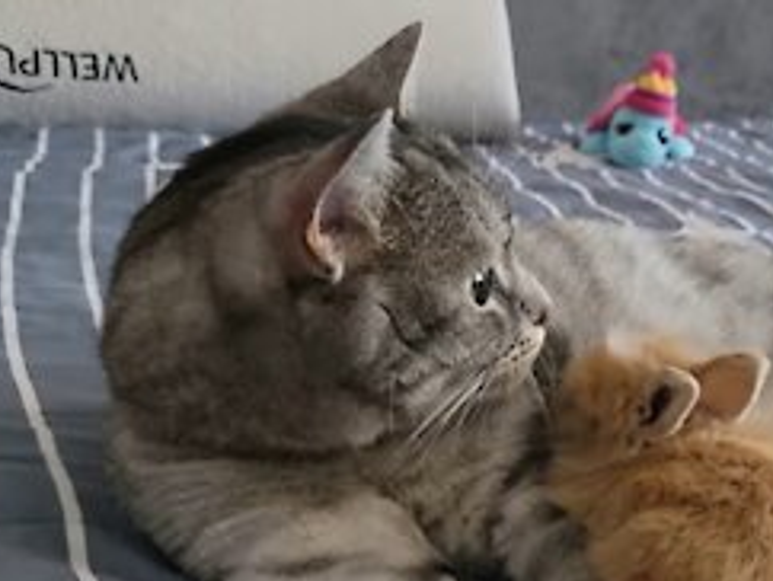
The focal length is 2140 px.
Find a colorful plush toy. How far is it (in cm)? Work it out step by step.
Pixel: (640, 119)
Edge pixels: (611, 161), (672, 55)
Span in the image = sqrt((672 - 611)^2 + (161 - 55)^2) = 122 px
Physical span ≈ 8.0 cm
Distance = focal length * physical span / span in the image = 2140 * 8.0 / 122 = 140.3 cm
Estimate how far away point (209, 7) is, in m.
1.339
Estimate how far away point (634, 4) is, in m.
1.624
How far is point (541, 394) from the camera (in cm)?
82.5
